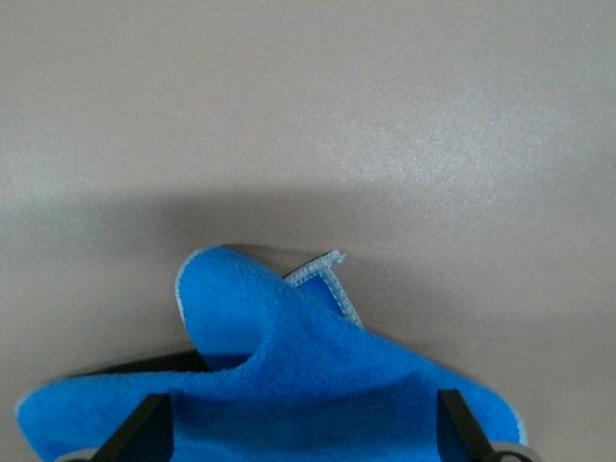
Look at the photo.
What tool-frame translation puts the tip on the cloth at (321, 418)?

right: 0.5 cm; down: 1.6 cm; forward: 1.3 cm

